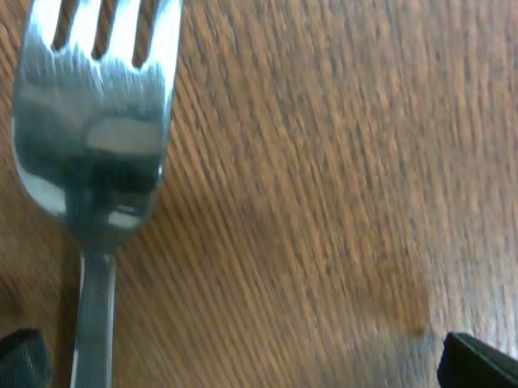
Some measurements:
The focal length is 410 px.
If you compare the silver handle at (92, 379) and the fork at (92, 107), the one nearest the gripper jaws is the silver handle.
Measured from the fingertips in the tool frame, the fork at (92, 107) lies 2.8 cm left, 5.4 cm up and 0.8 cm forward.
